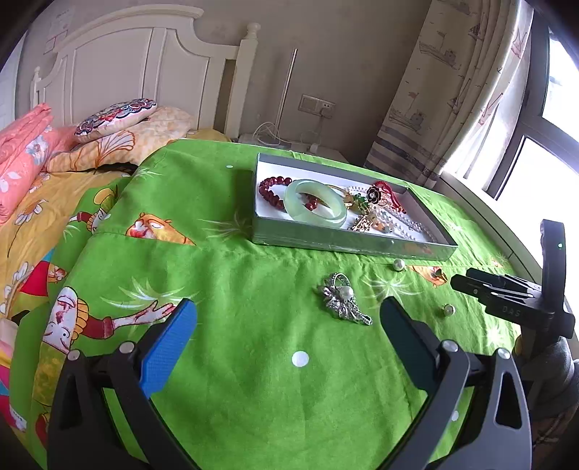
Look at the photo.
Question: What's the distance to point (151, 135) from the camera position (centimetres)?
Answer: I'd say 59.9 centimetres.

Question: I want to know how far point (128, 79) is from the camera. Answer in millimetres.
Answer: 654 millimetres or so.

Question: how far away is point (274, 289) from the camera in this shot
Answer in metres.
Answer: 0.177 metres, roughly.

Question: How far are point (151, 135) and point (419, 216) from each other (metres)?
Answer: About 0.808 metres apart.

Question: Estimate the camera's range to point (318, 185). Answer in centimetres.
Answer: It's 27.8 centimetres away.

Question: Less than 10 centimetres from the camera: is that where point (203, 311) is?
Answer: No.

